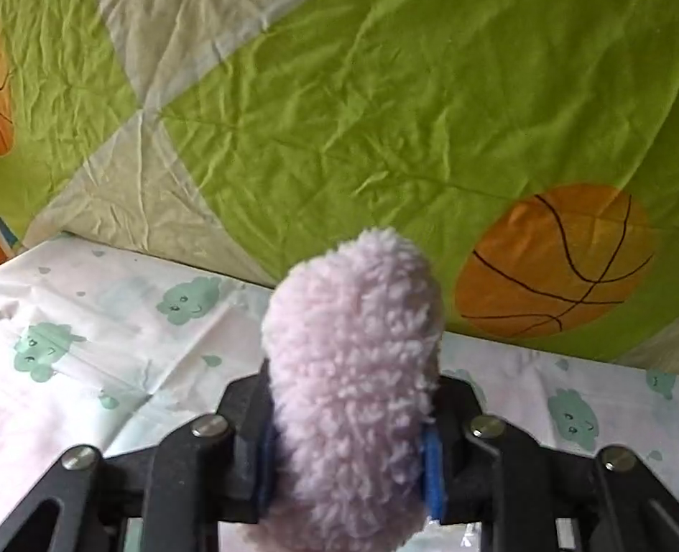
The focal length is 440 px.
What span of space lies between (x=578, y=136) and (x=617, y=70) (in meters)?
0.052

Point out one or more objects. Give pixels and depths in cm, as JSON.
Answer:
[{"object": "fluffy pale pink scrunchie", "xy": [355, 389], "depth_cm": 8.4}, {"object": "cloud-print sheet", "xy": [3, 389], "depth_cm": 20.2}]

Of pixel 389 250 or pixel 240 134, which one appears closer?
pixel 389 250

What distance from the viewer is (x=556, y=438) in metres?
0.259

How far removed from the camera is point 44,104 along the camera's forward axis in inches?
11.89

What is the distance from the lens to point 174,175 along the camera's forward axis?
0.307 m

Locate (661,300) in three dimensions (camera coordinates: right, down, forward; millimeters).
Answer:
(270, 27, 298)

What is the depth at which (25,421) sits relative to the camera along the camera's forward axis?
19.0 centimetres

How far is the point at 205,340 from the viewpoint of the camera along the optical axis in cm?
29.9

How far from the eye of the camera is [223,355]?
0.951ft

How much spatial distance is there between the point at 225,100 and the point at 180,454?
24.9 centimetres

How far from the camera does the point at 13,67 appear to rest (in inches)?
11.42

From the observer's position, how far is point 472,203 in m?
0.272

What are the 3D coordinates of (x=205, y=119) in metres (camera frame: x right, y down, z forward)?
(-0.093, -0.106, 0.279)

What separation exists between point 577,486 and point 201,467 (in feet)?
0.231

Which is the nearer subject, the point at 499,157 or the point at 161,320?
the point at 499,157

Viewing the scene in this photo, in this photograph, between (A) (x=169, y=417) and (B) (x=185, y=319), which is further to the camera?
(B) (x=185, y=319)

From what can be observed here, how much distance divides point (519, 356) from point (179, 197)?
29.8cm
